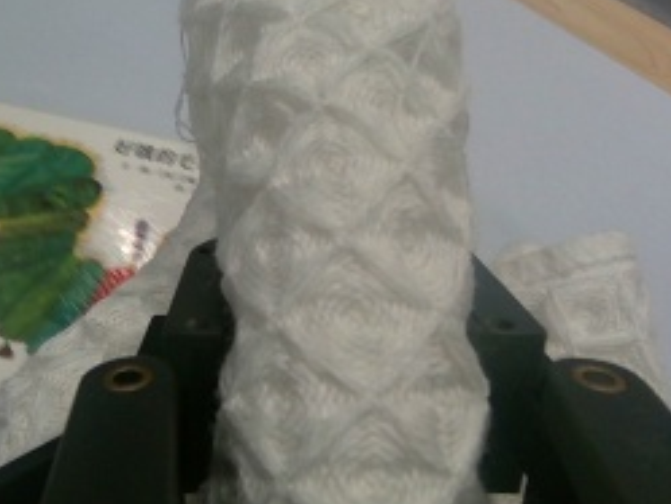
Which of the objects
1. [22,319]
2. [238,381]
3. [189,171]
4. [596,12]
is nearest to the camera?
[238,381]

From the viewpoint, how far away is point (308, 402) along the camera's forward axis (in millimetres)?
65

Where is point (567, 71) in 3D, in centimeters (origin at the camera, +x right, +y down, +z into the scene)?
(12.6, -9.9, 33.4)

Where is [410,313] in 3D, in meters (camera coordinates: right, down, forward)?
(0.009, 0.007, 0.070)

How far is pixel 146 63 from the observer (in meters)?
0.291

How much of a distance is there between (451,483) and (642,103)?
12.52 inches

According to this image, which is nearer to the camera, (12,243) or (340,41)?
(340,41)

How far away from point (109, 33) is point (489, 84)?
0.204 meters

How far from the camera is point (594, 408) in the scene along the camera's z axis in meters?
0.068

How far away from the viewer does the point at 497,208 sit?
268 millimetres

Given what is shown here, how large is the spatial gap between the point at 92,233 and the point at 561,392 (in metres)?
0.188

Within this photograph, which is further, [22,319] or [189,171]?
[189,171]

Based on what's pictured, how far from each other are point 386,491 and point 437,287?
0.96 inches

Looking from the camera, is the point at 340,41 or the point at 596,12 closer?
the point at 340,41

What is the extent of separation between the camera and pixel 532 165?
0.286m

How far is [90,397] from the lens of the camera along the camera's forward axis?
0.065 metres

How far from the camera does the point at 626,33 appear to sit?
1.322 ft

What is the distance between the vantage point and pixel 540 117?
0.308m

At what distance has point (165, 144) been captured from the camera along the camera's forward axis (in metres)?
0.247

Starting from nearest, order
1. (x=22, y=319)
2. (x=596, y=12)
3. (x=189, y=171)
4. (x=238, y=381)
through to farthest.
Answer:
1. (x=238, y=381)
2. (x=22, y=319)
3. (x=189, y=171)
4. (x=596, y=12)

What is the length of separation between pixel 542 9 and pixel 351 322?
0.403m

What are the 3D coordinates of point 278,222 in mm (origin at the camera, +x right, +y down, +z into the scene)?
(-7, -4, 72)
